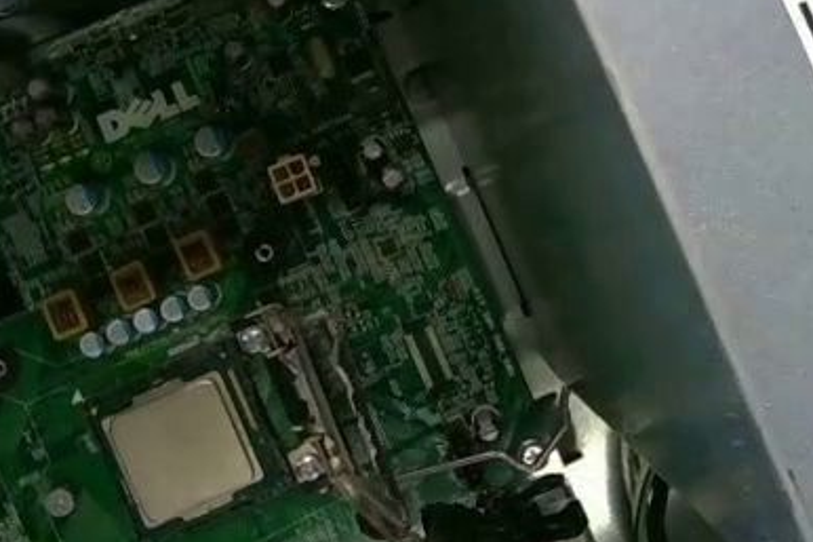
Prompt: If I put my fingers on the right side of the cpu seen at (180, 446), from the camera's view, are they between the cpu seen at (180, 446) and the grey power supply seen at (757, 95)?
Response: Yes.

Prompt: Suppose the thin metal socket lever seen at (472, 462) is dragged straight away from the cpu seen at (180, 446). Which way does it move in the camera's view, right or left?
Response: Right.

Prompt: With left and right reversed by mistake, which of the grey power supply seen at (757, 95) or the thin metal socket lever seen at (472, 462) would be picked as 'the one on the left'?
Response: The grey power supply.

Prompt: If someone wrongly assumed the grey power supply seen at (757, 95) and the cpu seen at (180, 446) were equally far from the camera, would they overestimate or underestimate how big the grey power supply seen at (757, 95) is compared with the cpu seen at (180, 446)?
Response: Overestimate.

Prompt: Sorting objects by depth in ascending order, with depth measured from the camera, which comes first, the thin metal socket lever seen at (472, 462) or the grey power supply seen at (757, 95)?
Response: The grey power supply.

